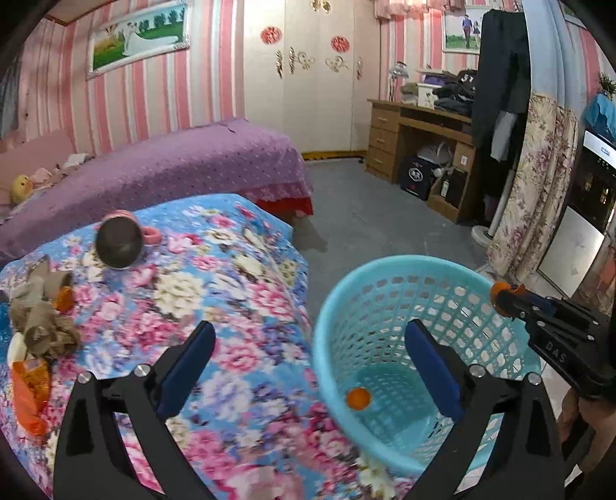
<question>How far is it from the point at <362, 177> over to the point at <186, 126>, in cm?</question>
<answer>About 207.1 centimeters apart.</answer>
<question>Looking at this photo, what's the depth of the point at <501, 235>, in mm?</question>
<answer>About 869 millimeters.</answer>
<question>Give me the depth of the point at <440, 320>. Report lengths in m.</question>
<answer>Close to 0.297 meters.</answer>
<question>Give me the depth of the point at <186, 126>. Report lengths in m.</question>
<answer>Somewhere near 2.211 meters.</answer>
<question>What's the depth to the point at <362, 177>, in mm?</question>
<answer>Roughly 2064 millimeters from the viewpoint.</answer>
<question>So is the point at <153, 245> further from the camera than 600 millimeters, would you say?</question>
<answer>no</answer>
